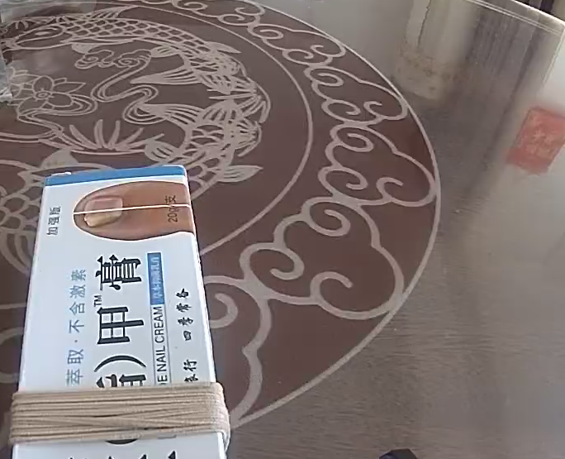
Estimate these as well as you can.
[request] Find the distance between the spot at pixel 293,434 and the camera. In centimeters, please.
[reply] Roughly 11.8cm.
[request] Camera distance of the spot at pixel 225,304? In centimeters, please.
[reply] Roughly 14.1cm.
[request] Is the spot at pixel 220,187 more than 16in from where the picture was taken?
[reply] Nope.
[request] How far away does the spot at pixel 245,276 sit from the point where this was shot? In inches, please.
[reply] Roughly 5.9in.
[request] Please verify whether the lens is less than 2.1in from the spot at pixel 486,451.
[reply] Nope.
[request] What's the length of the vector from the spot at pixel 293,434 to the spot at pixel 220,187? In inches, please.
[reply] Roughly 3.5in.
